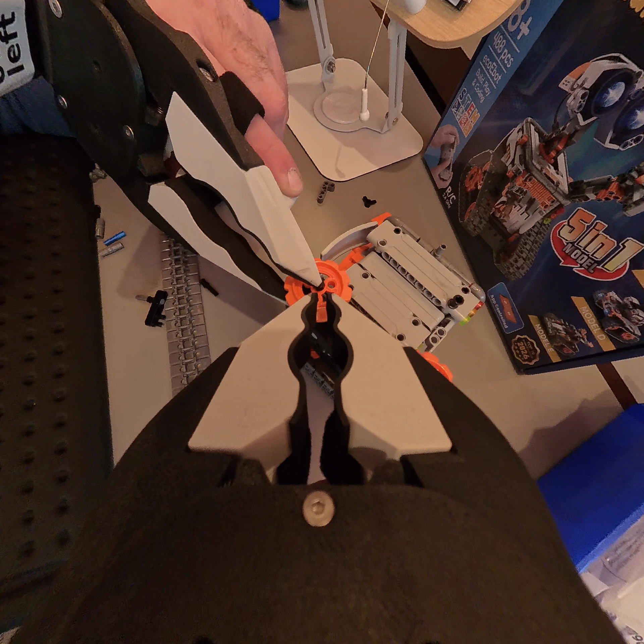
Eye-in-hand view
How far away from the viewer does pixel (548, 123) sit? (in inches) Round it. ~9 in
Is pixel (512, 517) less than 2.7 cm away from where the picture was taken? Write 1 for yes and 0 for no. 0
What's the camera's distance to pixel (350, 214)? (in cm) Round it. ~35 cm
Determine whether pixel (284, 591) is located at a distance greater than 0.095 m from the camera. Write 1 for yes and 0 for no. 0
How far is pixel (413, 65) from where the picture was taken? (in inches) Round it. ~18 in
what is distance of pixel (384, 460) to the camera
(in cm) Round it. ~7 cm
